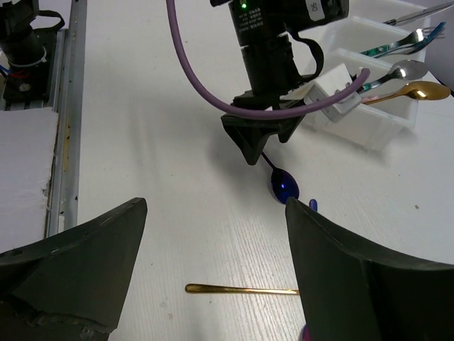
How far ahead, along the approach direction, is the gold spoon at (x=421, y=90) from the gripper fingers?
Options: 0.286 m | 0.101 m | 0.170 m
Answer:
0.286 m
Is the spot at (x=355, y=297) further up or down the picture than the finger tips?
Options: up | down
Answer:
down
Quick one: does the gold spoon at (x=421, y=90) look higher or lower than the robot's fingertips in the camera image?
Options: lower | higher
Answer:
higher
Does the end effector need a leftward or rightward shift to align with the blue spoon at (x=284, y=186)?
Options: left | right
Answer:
right
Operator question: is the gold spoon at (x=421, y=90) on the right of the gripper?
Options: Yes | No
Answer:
Yes
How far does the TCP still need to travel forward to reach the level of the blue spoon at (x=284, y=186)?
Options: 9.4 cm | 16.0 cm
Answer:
16.0 cm
